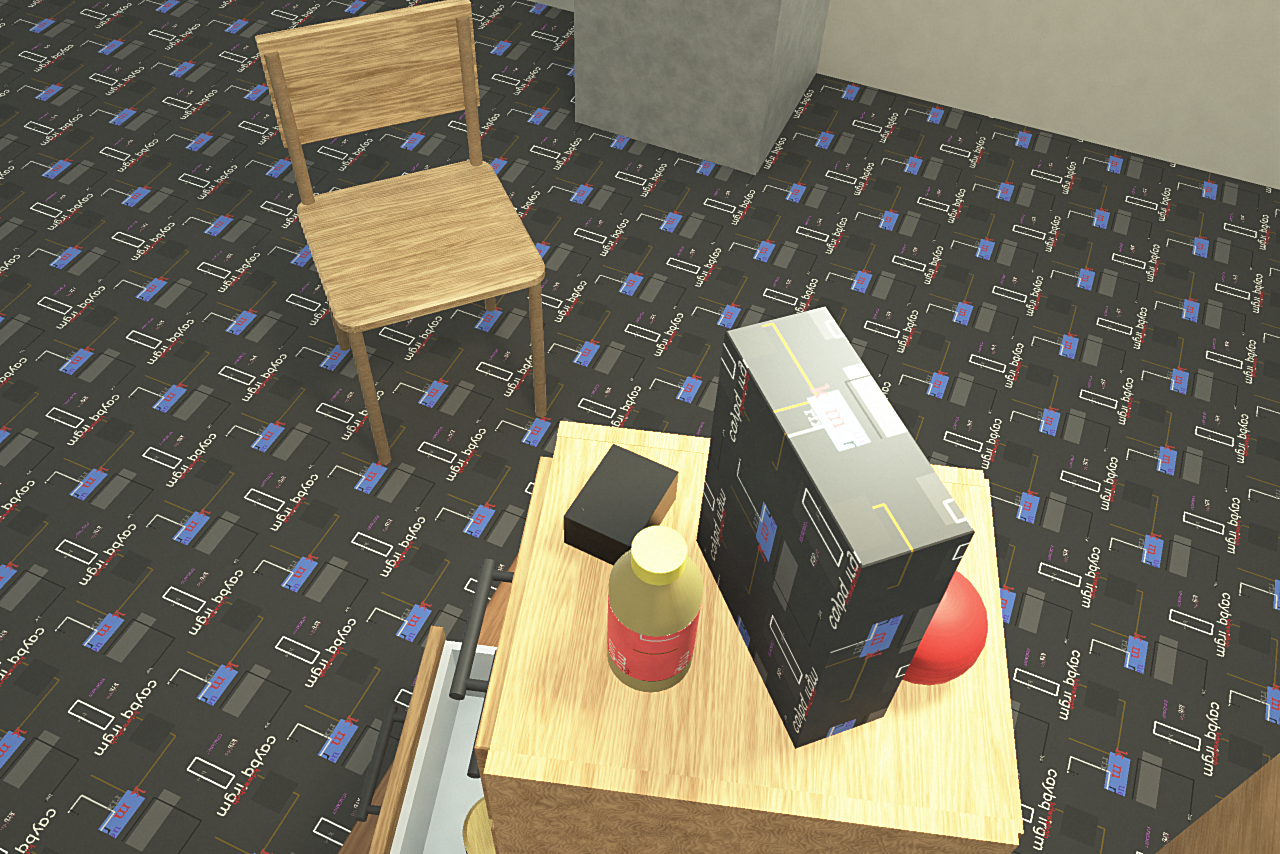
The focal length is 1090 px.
Estimate the distance that separates the bottle at pixel 653,611 and the block at pixel 619,504. Tell me briefly.
Answer: Straight line: 5.0 in.
Please tell me the depth of the block at pixel 619,504 as seen from the camera. Tell me briefly.
Answer: Somewhere near 28.2 in.
I need to know which of the box at pixel 822,524 and the bottle at pixel 653,611 is farther from the camera. Answer in a sentence.
Answer: The more distant is the bottle.
What is the true 3D distance from the spot at pixel 483,843 to the spot at pixel 716,661? Tell me briefly.
Answer: About 13.5 in.
Determine whether the spot at pixel 477,695 or the spot at pixel 662,513 is closer to the camera. Tell me briefly.
Answer: Going with the spot at pixel 662,513.
Is the spot at pixel 483,843 in front of the spot at pixel 468,738, as seen from the camera? True or false?
Answer: True.
